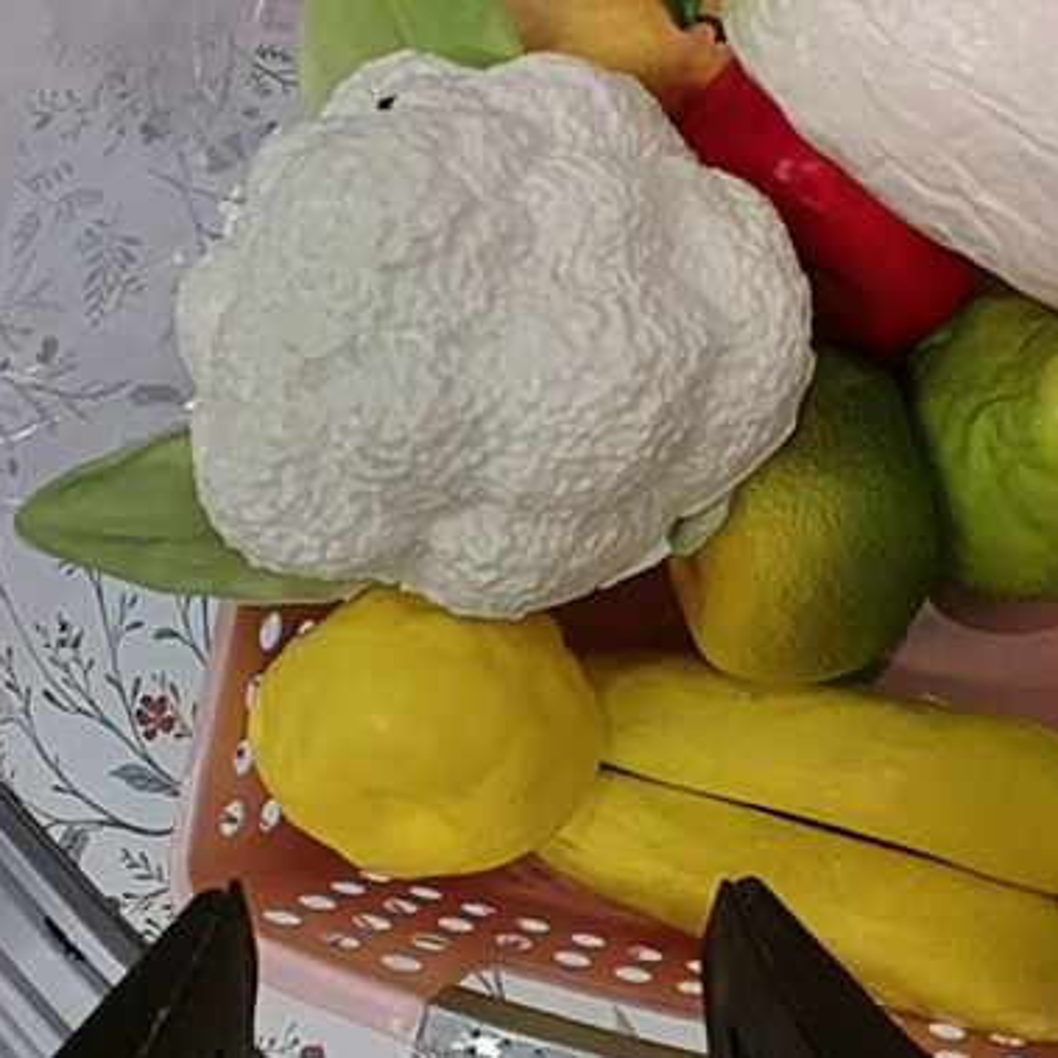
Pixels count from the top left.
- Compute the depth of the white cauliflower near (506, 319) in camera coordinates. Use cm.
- Roughly 13.7 centimeters
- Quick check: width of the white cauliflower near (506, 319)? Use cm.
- Roughly 10.9 centimeters
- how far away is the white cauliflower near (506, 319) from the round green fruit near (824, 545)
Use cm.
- Roughly 7.9 centimeters
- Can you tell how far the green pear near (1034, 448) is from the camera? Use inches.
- Roughly 6.0 inches
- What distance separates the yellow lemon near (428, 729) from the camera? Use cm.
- Roughly 16.6 centimeters
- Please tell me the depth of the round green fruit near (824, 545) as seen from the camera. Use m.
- Roughly 0.170 meters
